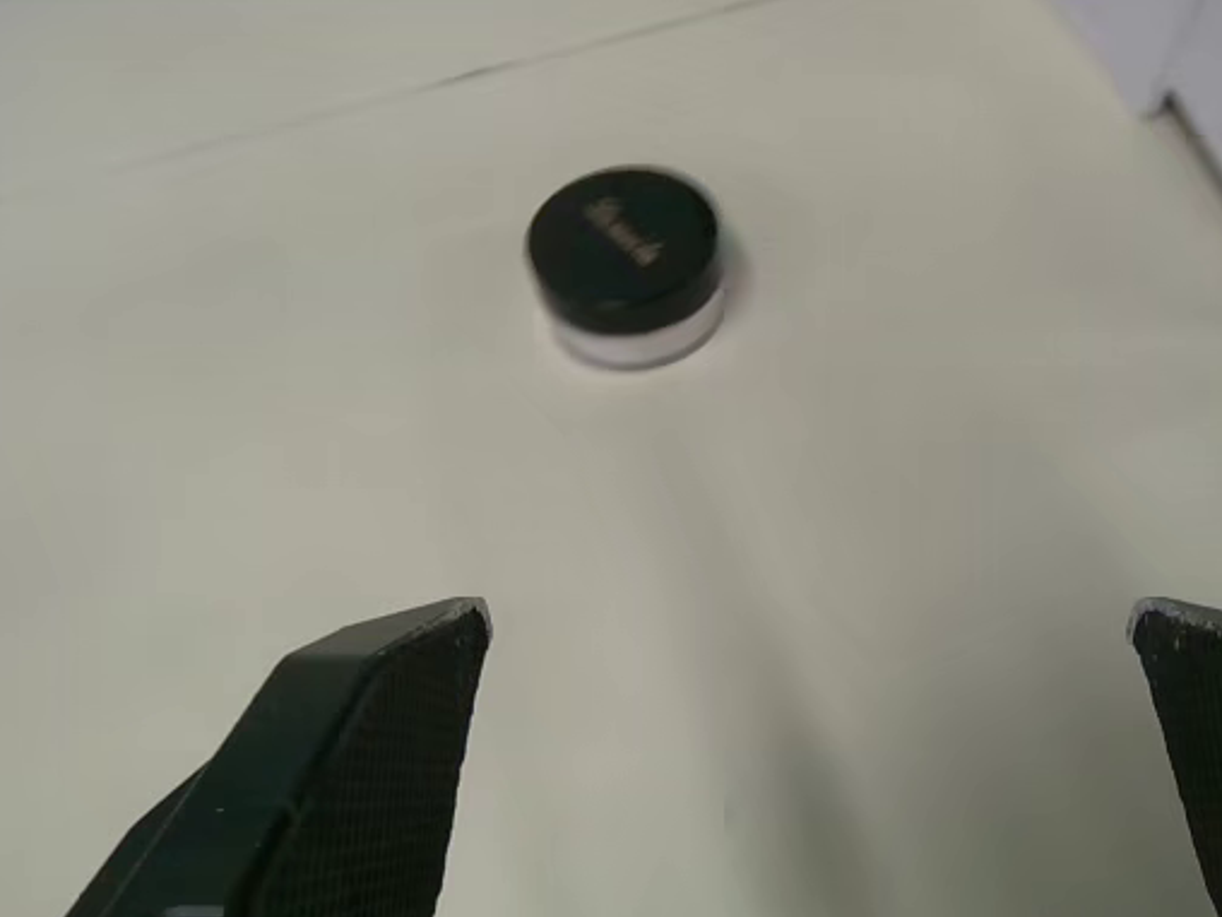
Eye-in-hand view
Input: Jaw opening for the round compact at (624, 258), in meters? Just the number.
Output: 0.051
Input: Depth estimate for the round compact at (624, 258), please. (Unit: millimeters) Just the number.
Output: 256
